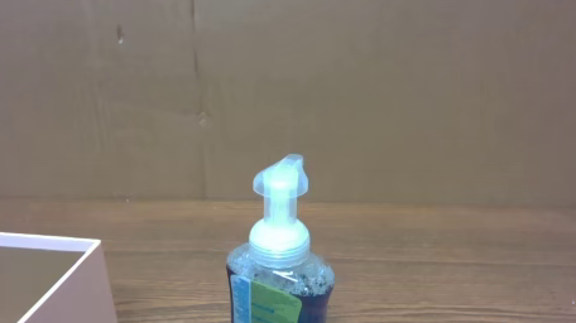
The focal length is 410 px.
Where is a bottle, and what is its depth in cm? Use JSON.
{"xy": [281, 276], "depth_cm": 27.6}
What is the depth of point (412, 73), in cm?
54.9
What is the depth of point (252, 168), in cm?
61.6
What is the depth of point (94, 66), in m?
0.555
